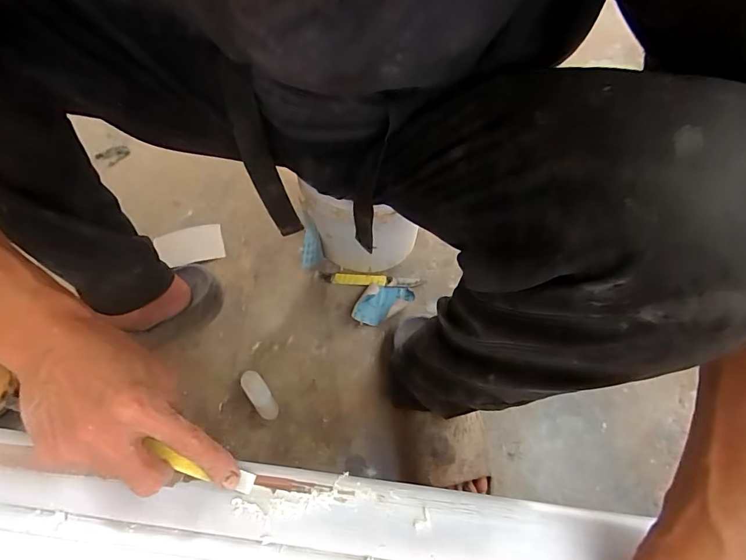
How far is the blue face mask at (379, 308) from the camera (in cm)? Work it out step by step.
Edges: (356, 322), (409, 287)
Real size parallel to the image plane ≈ 9.5 cm
Size in pixels = √((409 − 356)² + (322 − 287)²) = 64 px
Focal length ≈ 440 px
Depth = focal length × real size / size in pixels = 440 × 9.5 / 64 = 65.3 cm
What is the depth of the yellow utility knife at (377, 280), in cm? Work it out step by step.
Edges: (321, 278), (422, 283)
Real size parallel to the image plane ≈ 16.1 cm
Size in pixels = √((422 − 321)² + (283 − 278)²) = 101 px
Depth = focal length × real size / size in pixels = 440 × 16.1 / 101 = 70.1 cm
